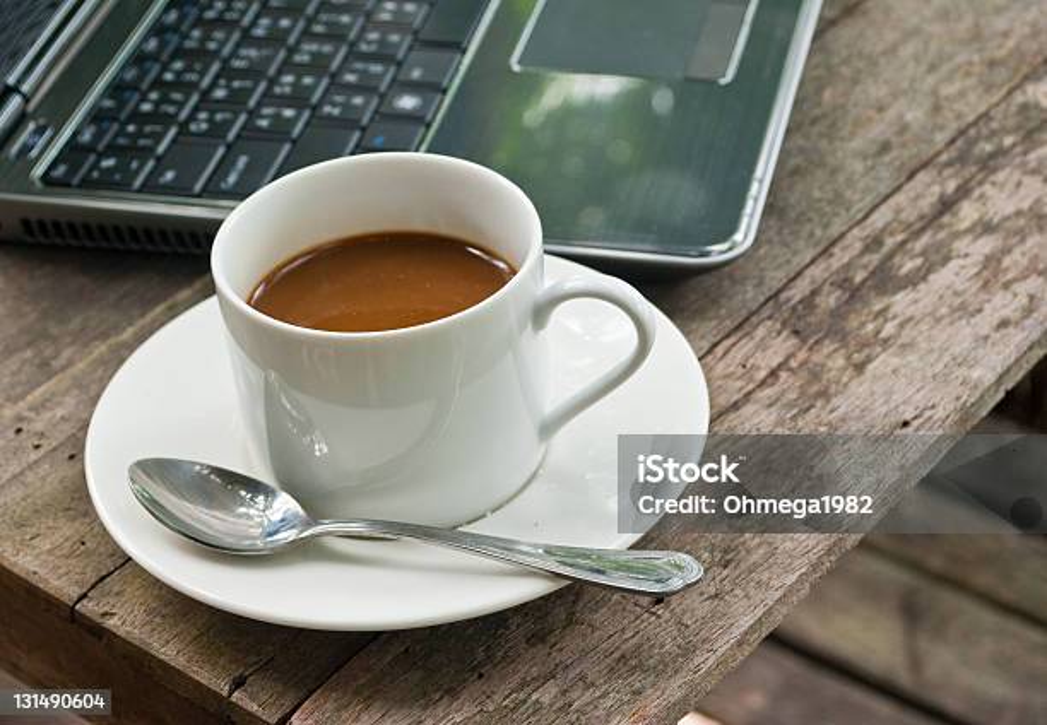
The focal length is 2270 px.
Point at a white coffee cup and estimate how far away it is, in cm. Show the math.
Position in the image: (402, 380)
Endpoints: (252, 195), (532, 472)
Size in the image = √((532 - 252)² + (472 - 195)²) = 394 px
True size ≈ 9.0 cm
Distance from the camera = focal length × true size / size in the image = 2270 × 9.0 / 394 = 51.9 cm
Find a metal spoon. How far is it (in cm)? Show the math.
Position in the image: (283, 525)
Endpoints: (134, 489), (698, 577)
Size in the image = √((698 - 134)² + (577 - 489)²) = 571 px
True size ≈ 13.1 cm
Distance from the camera = focal length × true size / size in the image = 2270 × 13.1 / 571 = 52.1 cm
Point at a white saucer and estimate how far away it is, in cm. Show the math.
Position in the image: (356, 570)
Endpoints: (94, 503), (705, 431)
Size in the image = √((705 - 94)² + (503 - 431)²) = 615 px
True size ≈ 14.6 cm
Distance from the camera = focal length × true size / size in the image = 2270 × 14.6 / 615 = 53.9 cm
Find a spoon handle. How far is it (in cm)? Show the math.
Position in the image: (546, 554)
Endpoints: (317, 524), (697, 578)
Size in the image = √((697 - 317)² + (578 - 524)²) = 384 px
True size ≈ 8.6 cm
Distance from the camera = focal length × true size / size in the image = 2270 × 8.6 / 384 = 50.8 cm
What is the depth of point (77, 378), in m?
0.608
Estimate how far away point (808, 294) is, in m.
0.618
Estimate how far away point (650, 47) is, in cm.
66.9
